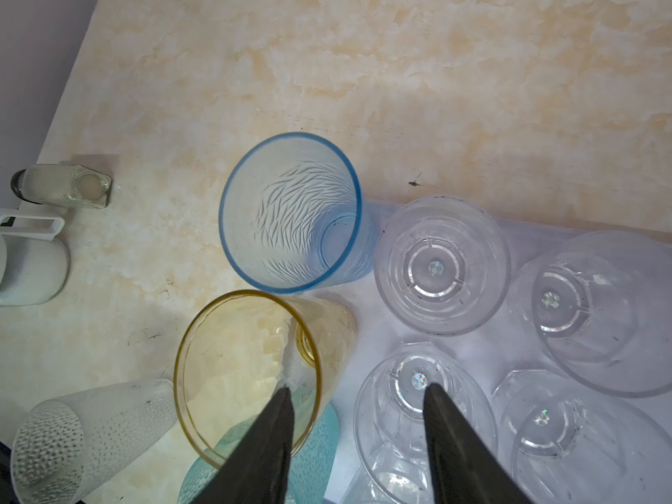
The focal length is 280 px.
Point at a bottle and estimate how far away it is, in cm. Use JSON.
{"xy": [73, 186], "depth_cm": 33.1}
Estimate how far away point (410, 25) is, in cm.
31.0
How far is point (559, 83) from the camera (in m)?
0.267
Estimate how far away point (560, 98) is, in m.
0.265
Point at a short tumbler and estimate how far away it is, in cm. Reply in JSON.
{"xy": [297, 228], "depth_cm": 23.9}
